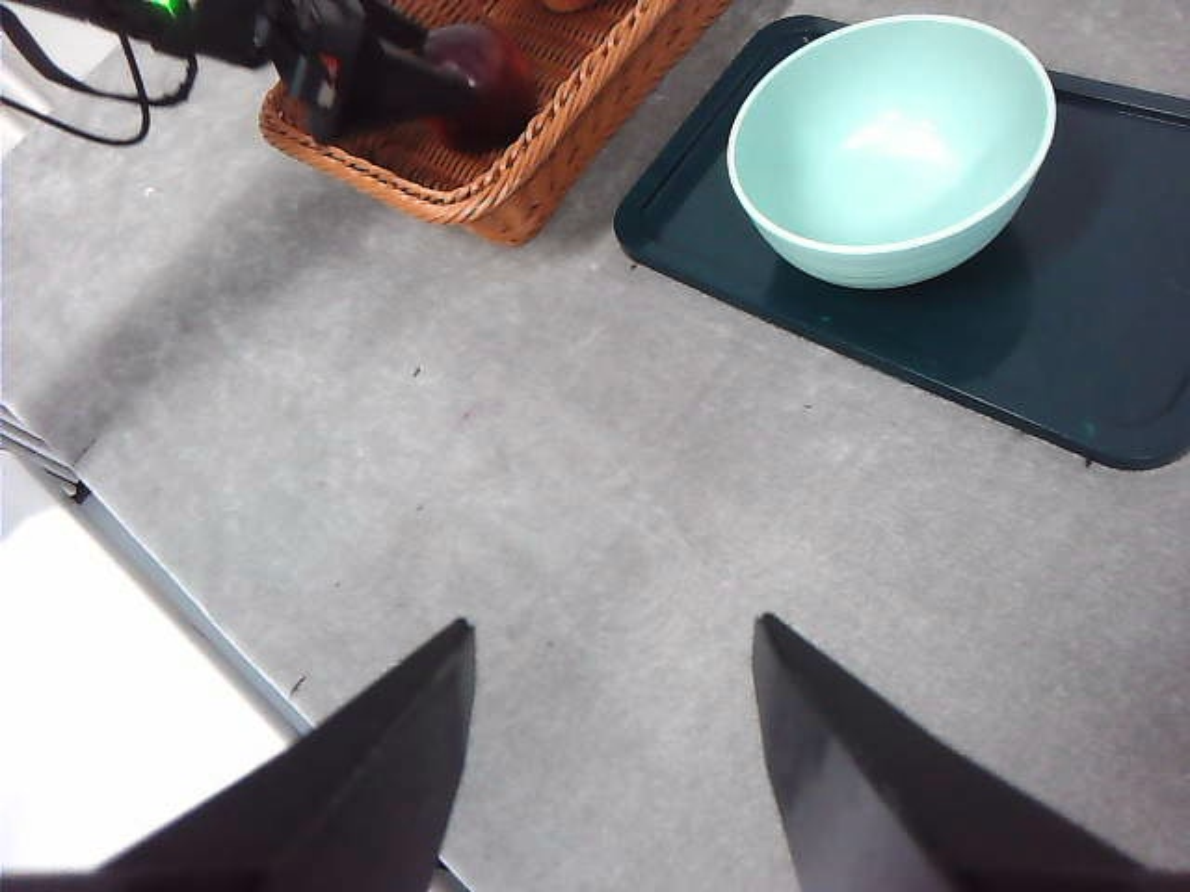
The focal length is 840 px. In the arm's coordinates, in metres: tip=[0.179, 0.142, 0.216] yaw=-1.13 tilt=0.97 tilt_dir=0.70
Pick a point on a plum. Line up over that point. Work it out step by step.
Plum: at (489, 65)
Spot straight below the gripper: (815, 821)
Error right in the picture ≈ -0.112 m
Error up in the picture ≈ 0.355 m
Picture right, in the arm's axes = (cos(yaw), sin(yaw)) = (cos(-1.13), sin(-1.13)) = (0.427, -0.904)
Picture up, in the arm's axes = (-sin(yaw), cos(yaw)) = (0.904, 0.427)
Move = error right × picture right + error up × picture up = -0.112 × (0.427, -0.904) + 0.355 × (0.904, 0.427) = (0.273, 0.253) m
Target = tip + move = (0.179, 0.142) + (0.273, 0.253) = (0.452, 0.395) m
Distance to move = √(0.273² + 0.253²) = 0.372 m
Lined up to begin with (within 0.02 m)? 0.372 ≥ 0.02, so no
